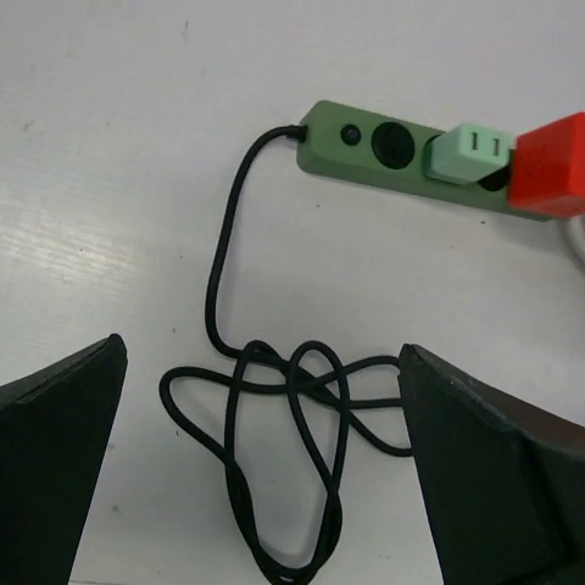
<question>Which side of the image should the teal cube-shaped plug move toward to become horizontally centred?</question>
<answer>Left.</answer>
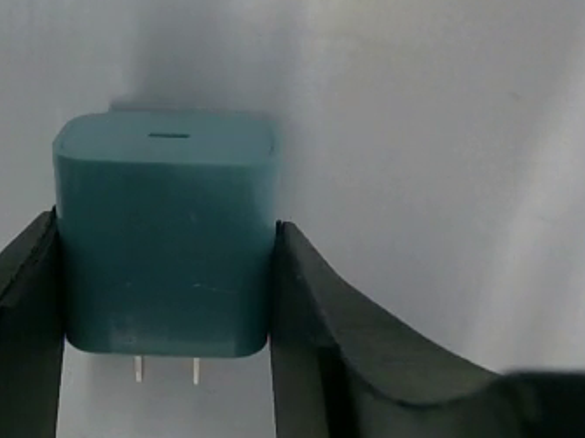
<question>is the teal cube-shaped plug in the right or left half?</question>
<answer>Left.</answer>
